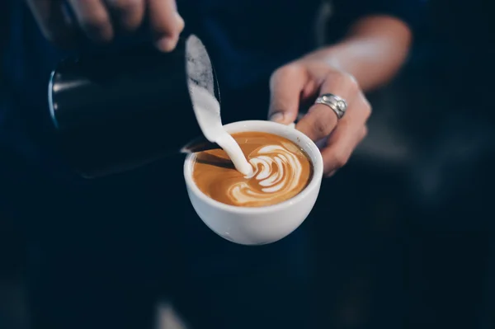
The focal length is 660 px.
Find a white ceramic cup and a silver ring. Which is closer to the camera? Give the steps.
White ceramic cup: pixel (266, 215), depth ≈ 43.6 cm
Silver ring: pixel (333, 104), depth ≈ 51.8 cm
Depths: 43.6 < 51.8
Closer to the camera: white ceramic cup
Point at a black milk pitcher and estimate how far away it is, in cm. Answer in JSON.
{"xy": [129, 106], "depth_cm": 41.0}
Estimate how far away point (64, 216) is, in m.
0.588
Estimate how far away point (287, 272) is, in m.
0.647
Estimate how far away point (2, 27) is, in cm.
52.6
